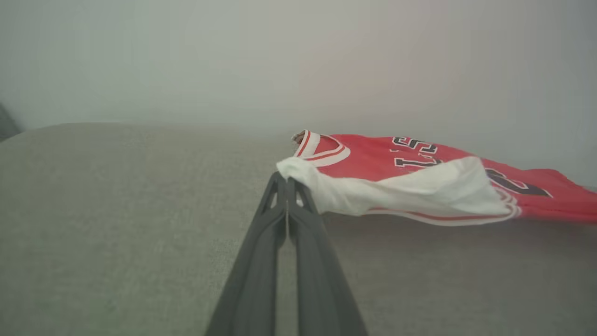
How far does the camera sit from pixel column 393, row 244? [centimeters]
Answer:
Around 21.5 centimeters
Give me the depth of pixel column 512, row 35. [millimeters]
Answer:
Around 365 millimeters
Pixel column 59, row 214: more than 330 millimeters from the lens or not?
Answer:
No
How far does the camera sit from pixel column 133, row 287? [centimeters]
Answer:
Around 15.1 centimeters
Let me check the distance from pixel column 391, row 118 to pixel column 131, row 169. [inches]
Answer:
Around 17.4 inches
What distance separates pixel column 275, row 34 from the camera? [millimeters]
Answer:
Around 381 millimeters
